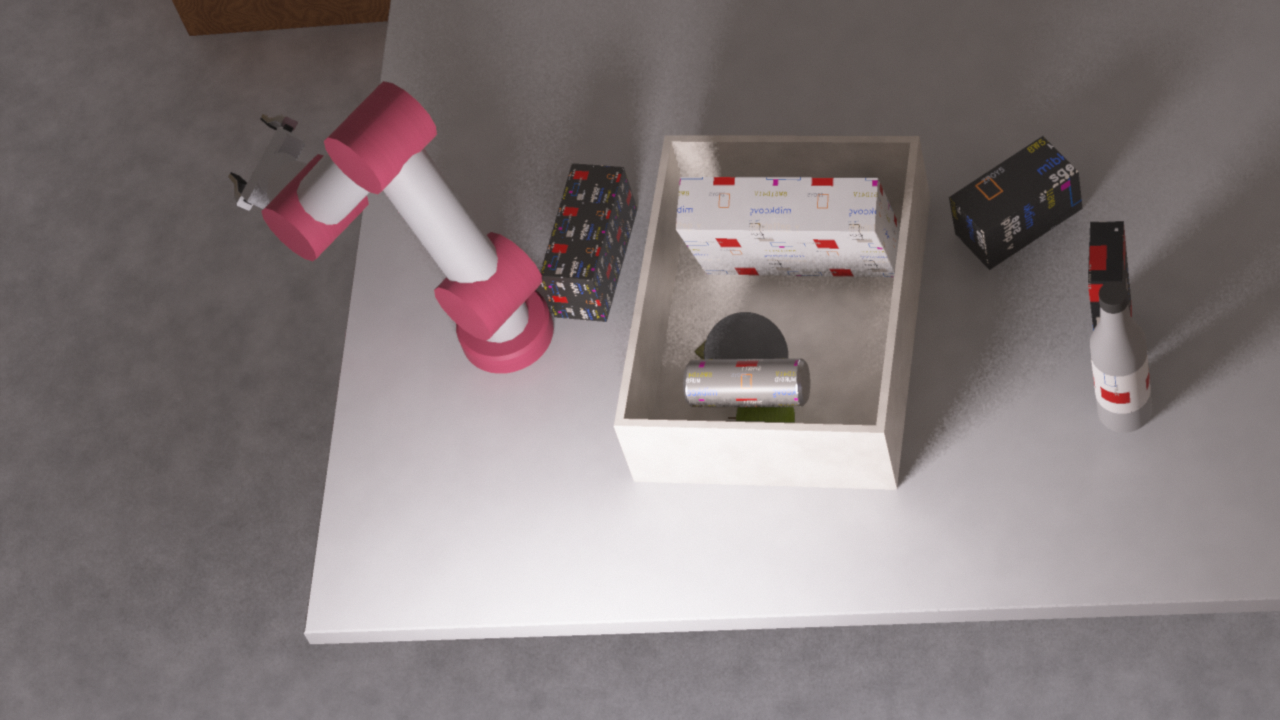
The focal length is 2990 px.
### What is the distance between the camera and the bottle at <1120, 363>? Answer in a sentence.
The bottle at <1120, 363> lies at roughly 10.5 feet from the camera.

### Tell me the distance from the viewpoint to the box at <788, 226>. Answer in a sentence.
Judging by eye, the box at <788, 226> is 11.0 feet from the camera.

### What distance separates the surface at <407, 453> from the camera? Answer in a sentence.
Relative to the camera, the surface at <407, 453> sits at a depth of 11.4 feet.

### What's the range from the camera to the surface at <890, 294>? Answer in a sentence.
The distance between the camera and the surface at <890, 294> comes out to 11.4 feet.

